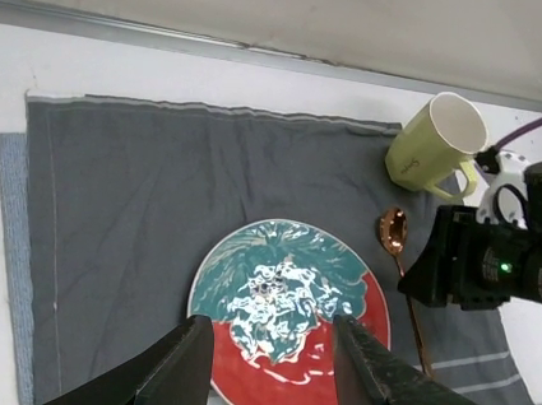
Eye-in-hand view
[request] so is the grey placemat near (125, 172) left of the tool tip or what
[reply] yes
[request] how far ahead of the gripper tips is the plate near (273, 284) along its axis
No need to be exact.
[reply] around 23 centimeters
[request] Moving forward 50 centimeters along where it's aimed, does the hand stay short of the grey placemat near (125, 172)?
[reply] no
